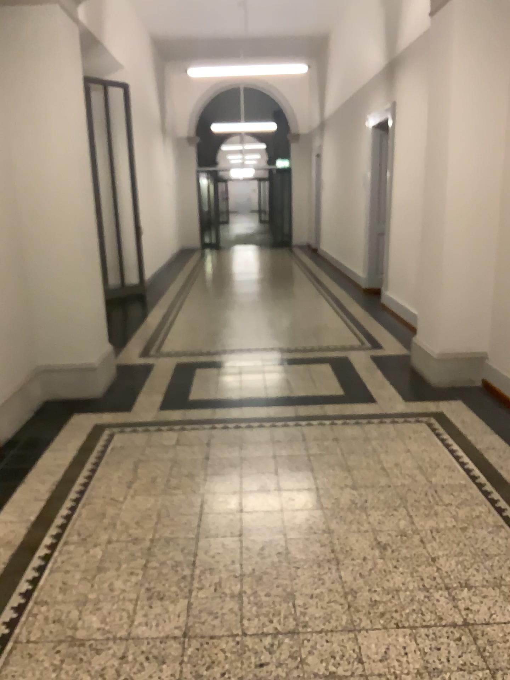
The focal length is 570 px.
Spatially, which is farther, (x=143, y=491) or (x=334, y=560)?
(x=143, y=491)

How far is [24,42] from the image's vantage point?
3.84 m

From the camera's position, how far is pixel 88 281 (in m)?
4.48

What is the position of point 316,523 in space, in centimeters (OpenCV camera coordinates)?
(29, 90, 269)

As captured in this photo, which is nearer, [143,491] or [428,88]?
[143,491]

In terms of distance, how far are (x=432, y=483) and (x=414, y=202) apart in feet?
8.92

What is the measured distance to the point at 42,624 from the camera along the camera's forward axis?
2105 millimetres

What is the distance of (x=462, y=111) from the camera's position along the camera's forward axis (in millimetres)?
4109

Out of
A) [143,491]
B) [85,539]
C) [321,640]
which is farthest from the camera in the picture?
[143,491]

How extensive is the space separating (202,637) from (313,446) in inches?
65.0

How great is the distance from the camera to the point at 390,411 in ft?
13.1

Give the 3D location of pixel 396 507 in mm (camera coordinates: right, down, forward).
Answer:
(694, 856, 2807)

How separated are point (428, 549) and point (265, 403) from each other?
195 centimetres

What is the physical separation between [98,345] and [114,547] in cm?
237

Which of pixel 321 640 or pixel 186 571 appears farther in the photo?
pixel 186 571

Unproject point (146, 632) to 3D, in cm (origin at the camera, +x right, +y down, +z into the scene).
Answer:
(-39, 107, 205)

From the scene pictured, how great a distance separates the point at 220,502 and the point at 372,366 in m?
2.43

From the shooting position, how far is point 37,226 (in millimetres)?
4094

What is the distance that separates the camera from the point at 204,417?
159 inches

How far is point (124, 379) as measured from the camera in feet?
15.9

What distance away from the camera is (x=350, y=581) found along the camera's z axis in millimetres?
2285

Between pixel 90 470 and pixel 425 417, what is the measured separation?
2.20 meters

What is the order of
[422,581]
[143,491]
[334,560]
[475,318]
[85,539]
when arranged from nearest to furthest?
[422,581] < [334,560] < [85,539] < [143,491] < [475,318]
